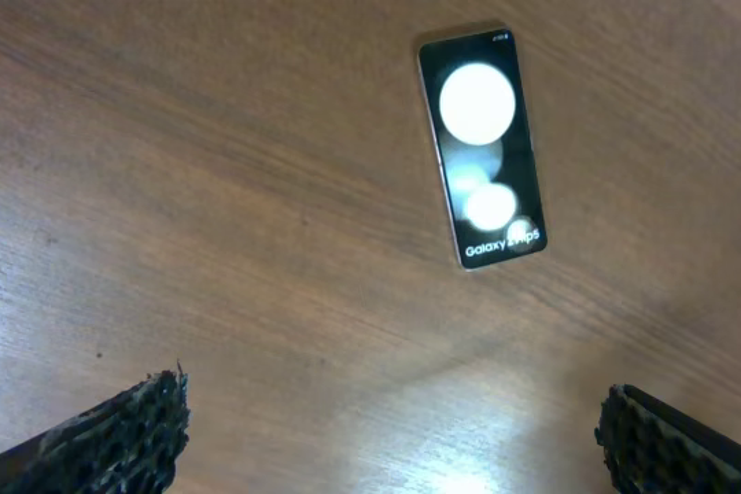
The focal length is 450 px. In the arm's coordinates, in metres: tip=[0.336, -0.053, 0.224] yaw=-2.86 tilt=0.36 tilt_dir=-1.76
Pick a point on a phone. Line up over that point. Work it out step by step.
Phone: pixel (471, 73)
Where the gripper would land: (345, 249)
Offset right in the picture ≈ 0.089 m
Offset up in the picture ≈ 0.127 m
Picture right, in the arm's axes = (cos(yaw), sin(yaw)) = (cos(-2.86), sin(-2.86)) = (-0.961, -0.278)
Picture up, in the arm's axes = (-sin(yaw), cos(yaw)) = (0.278, -0.961)
Move = offset right × picture right + offset up × picture up = 0.089 × (-0.961, -0.278) + 0.127 × (0.278, -0.961) = (-0.050, -0.147) m
Target = tip + move = (0.336, -0.053) + (-0.050, -0.147) = (0.286, -0.200) m
Length of the move = √((-0.050)² + (-0.147)²) = 0.155 m
Lined up already (within 0.02 m)? 0.155 ≥ 0.02, so no
